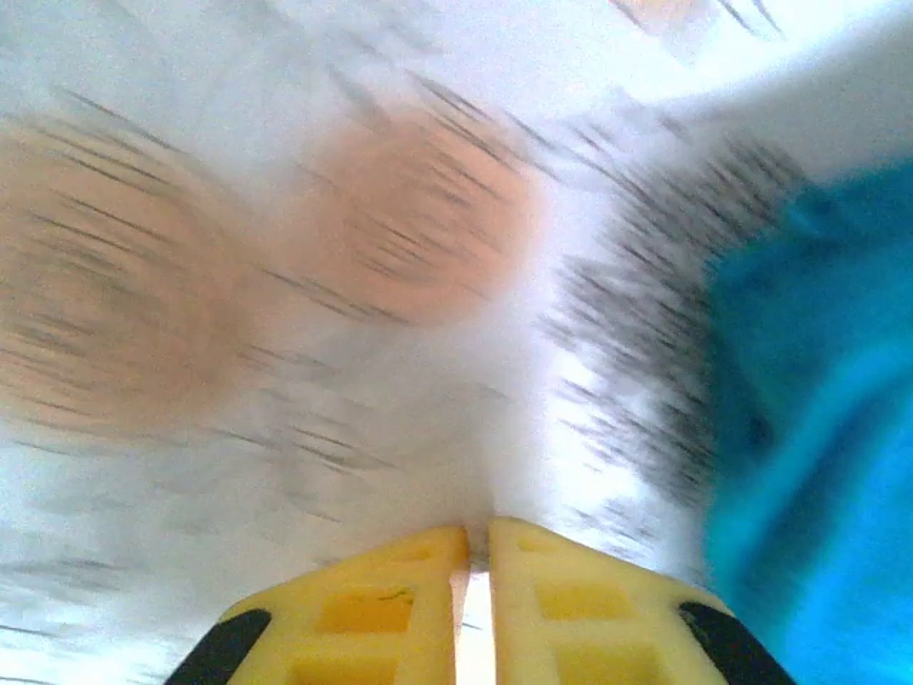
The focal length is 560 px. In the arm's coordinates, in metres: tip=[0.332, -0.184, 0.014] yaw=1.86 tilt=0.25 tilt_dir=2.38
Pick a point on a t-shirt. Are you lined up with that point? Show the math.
T-shirt: at (813, 428)
Going straight down, the gripper lands at: (472, 546)
Offset right in the picture ≈ 0.043 m
Offset up in the picture ≈ 0.027 m
Picture right, in the arm's axes = (cos(yaw), sin(yaw)) = (cos(1.86), sin(1.86)) = (-0.285, 0.958)
Picture up, in the arm's axes = (-sin(yaw), cos(yaw)) = (-0.958, -0.285)
Move = offset right · picture right + offset up · picture up = 0.043 · (-0.285, 0.958) + 0.027 · (-0.958, -0.285) = (-0.038, 0.033) m
Target = tip + move = (0.332, -0.184) + (-0.038, 0.033) = (0.294, -0.151) m
Length of the move = √((-0.038)² + 0.033²) = 0.050 m
Lined up (within 0.02 m)? 0.050 ≥ 0.02, so no
